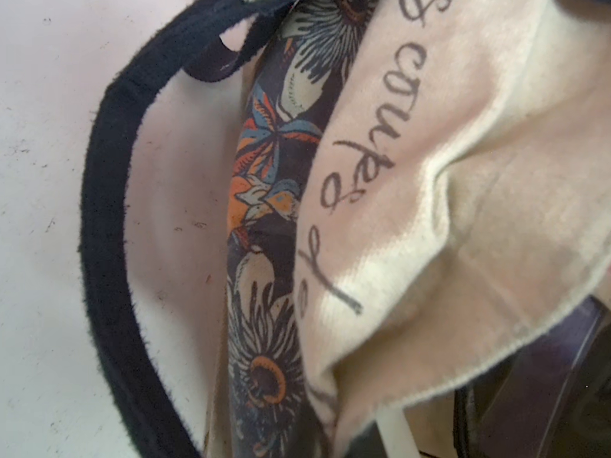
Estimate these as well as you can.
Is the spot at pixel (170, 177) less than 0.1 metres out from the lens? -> nope
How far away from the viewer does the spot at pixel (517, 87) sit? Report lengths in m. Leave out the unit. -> 0.08
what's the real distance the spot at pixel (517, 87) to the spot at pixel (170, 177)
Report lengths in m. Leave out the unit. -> 0.17
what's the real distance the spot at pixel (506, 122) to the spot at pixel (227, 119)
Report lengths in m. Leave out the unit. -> 0.18
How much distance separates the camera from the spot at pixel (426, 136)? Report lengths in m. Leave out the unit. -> 0.08
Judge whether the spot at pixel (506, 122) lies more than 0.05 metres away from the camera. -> yep
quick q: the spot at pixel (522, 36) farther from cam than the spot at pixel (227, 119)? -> nope
